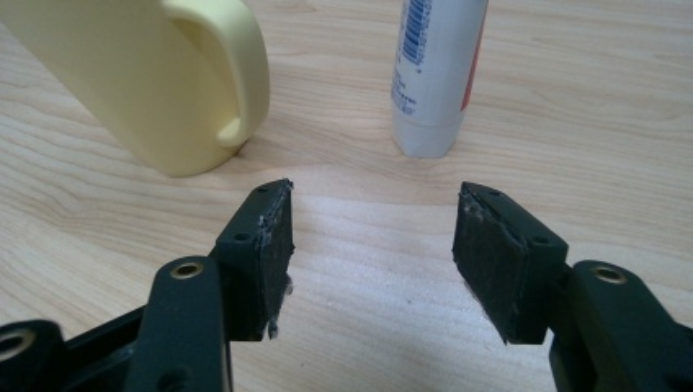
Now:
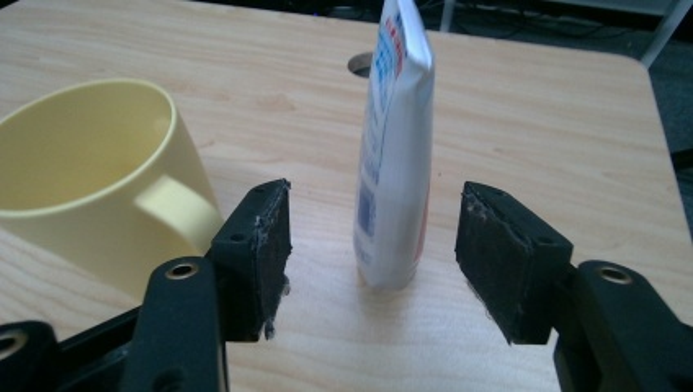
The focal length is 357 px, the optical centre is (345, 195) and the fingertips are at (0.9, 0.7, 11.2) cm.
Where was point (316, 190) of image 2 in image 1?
[343, 76]
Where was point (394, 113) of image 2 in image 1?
out of view
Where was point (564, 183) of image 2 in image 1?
[611, 65]
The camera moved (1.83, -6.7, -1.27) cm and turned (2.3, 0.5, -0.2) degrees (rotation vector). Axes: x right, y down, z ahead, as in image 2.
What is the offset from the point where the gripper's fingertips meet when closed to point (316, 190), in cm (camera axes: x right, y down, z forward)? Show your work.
In image 1: (343, 76)
Lens distortion: small
Corrected for the turn = (343, 76) rotated by (-2.3, -0.5, 0.2) degrees = (340, 92)
Shift in y = 92 - 190 = -98 px
Pixels from centre = 92 - 195 = -103 px
Depth = (focal length · move down - pixels from centre · move ahead) / shift = (357 · (-6.7) - (-103) · (-1.27)) / (-98) = (-2391.9 - 130.81) / (-98) = -2522.71 / (-98) = 25.7 cm
Right of the camera = (x - centre x) · depth / focal length = (316 - 345) · 25.7 / 357 = -2.1 cm
Down from the camera = (y - centre y) · depth / focal length = (190 - 195) · 25.7 / 357 = -0.4 cm
From the fingertips = (right, down, depth) - fingertips = (-2.1, -0.4, 25.7) - (0.9, 0.7, 11.2) = (-3.0, -1.1, 14.5) cm
Would closing now pinch that exact spot? no
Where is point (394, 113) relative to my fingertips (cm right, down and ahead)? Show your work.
In image 1: out of view, so can't triangulate
Depth by eye ≈ 11.0 cm
Right of the camera = (x - centre x) · depth / focal length = (394 - 345) · 11.0 / 357 = 1.5 cm
Down from the camera = (y - centre y) · depth / focal length = (113 - 195) · 11.0 / 357 = -2.5 cm
From the fingertips = (right, down, depth) - fingertips = (1.5, -2.5, 11.0) - (0.9, 0.7, 11.2) = (0.6, -3.2, -0.2) cm
Would closing now pinch that exact spot? no
